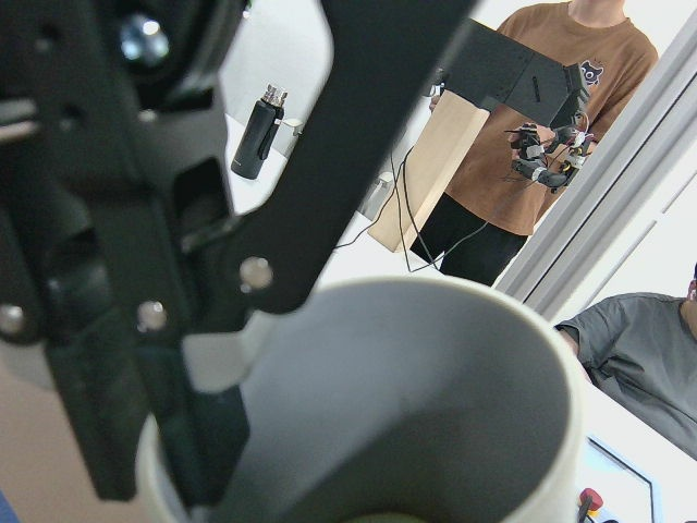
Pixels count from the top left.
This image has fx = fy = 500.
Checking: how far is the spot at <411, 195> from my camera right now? 48.7 inches
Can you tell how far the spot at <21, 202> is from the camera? 3.2 inches
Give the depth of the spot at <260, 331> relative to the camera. 3.8 inches
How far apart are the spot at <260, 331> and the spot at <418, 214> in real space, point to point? 46.3 inches
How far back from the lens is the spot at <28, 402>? 14.8 inches
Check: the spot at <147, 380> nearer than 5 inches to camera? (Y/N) Y
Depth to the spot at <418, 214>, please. 49.3 inches
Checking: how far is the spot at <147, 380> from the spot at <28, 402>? 14.0 inches
